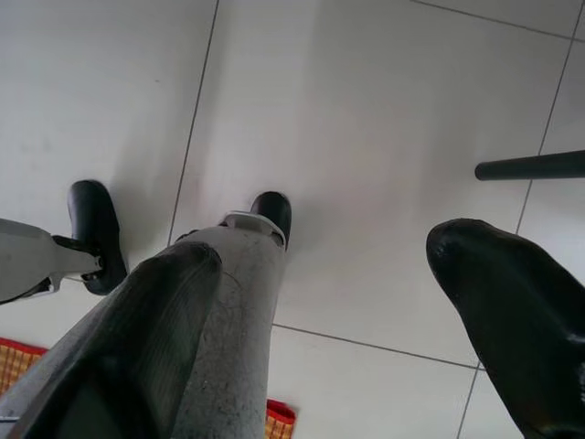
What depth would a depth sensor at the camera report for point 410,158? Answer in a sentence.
That's 577 mm.
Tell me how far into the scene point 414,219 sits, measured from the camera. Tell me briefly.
Roughly 589 mm.
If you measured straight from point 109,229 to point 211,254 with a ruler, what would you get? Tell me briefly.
Roughly 576 mm in a straight line.
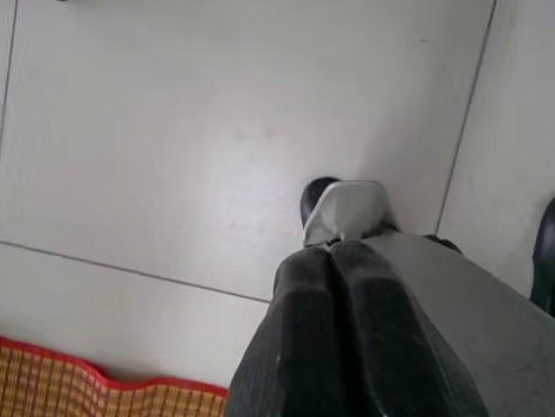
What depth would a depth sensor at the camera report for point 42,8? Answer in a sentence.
That's 625 mm.
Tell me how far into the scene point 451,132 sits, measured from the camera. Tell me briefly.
Roughly 592 mm.
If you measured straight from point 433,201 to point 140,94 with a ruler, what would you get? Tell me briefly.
Roughly 395 mm in a straight line.
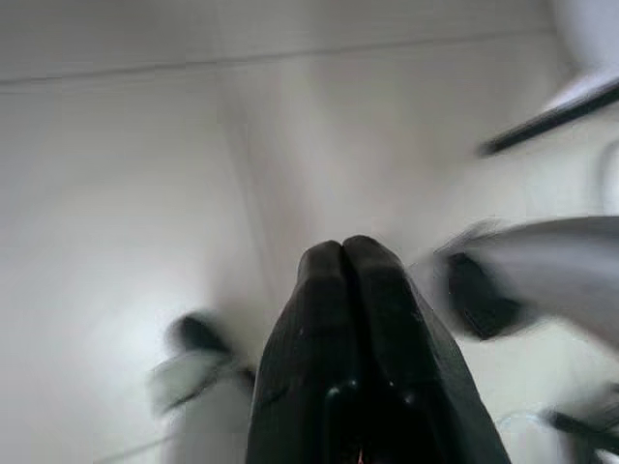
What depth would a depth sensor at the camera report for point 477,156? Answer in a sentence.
That's 855 mm.
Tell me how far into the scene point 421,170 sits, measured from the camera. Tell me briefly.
Roughly 827 mm.
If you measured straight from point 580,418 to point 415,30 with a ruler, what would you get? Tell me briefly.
Roughly 971 mm in a straight line.
